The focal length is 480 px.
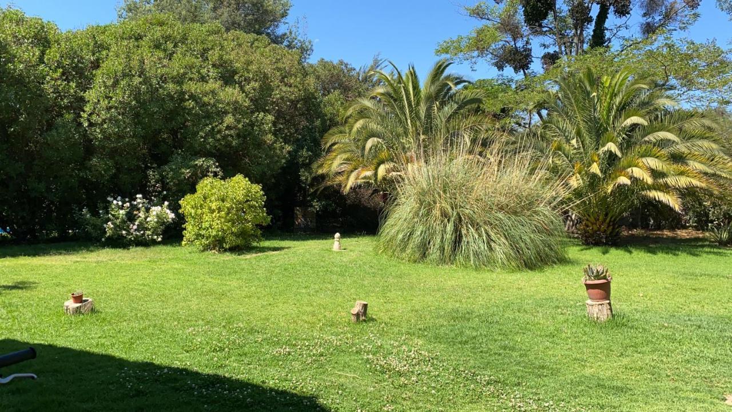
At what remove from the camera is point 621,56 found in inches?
605

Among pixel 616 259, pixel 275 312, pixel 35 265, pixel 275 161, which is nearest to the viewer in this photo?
pixel 275 312

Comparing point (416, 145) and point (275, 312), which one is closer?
point (275, 312)

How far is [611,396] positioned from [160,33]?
52.4 ft

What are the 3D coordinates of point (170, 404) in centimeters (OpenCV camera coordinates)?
(-136, 138, 330)

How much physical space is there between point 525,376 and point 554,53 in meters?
21.6

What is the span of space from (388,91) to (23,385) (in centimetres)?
1380

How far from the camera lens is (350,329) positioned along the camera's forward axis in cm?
524

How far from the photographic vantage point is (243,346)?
4.59 meters

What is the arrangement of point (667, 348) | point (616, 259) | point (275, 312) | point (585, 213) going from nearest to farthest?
point (667, 348)
point (275, 312)
point (616, 259)
point (585, 213)

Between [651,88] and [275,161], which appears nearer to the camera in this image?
[651,88]

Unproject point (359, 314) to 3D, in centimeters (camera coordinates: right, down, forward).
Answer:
(-7, 125, 546)

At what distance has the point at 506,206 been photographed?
31.6 ft

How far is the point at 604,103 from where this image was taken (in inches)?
490

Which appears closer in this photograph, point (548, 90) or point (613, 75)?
point (613, 75)

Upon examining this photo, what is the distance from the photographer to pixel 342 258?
10141mm

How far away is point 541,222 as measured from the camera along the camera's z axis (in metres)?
9.77

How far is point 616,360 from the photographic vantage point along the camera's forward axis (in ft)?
14.7

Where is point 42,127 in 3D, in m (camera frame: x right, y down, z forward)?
(-8.77, -2.12, 12.89)

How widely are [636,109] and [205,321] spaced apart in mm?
11758

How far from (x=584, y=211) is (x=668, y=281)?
4998mm

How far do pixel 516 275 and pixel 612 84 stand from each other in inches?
267

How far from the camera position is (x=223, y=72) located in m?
15.7
